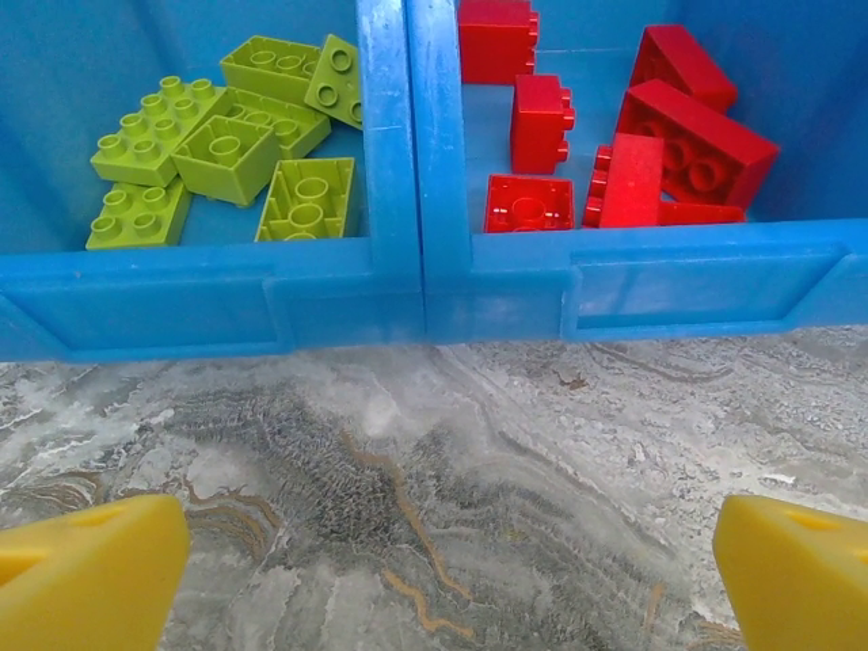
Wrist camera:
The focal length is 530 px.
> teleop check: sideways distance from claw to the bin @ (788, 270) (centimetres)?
9.3 centimetres to the right
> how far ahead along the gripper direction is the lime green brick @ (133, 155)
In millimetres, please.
approx. 160 millimetres
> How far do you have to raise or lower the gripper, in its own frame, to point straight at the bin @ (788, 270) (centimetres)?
2.3 centimetres up
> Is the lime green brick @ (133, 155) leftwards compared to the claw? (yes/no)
yes
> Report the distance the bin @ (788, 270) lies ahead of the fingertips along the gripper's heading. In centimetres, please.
approx. 6.9 centimetres
